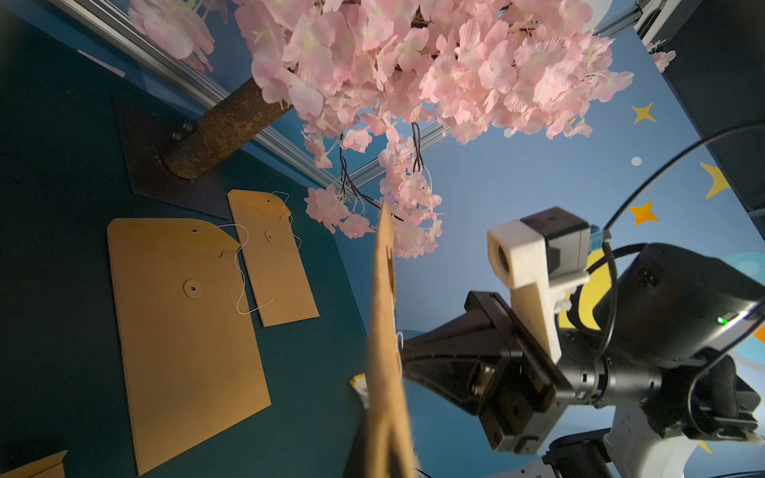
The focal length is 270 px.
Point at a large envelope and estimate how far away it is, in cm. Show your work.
Position in the image: (195, 379)
Edges: (121, 347), (253, 329)
Size in the image = sqrt((253 - 121)^2 + (347 - 329)^2) = 133 px
Real size ≈ 15.6 cm
Distance = focal length * real size / size in the image = 270 * 15.6 / 133 = 31.7 cm
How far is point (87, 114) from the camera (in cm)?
30.8
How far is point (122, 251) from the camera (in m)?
0.286
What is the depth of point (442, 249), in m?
0.796
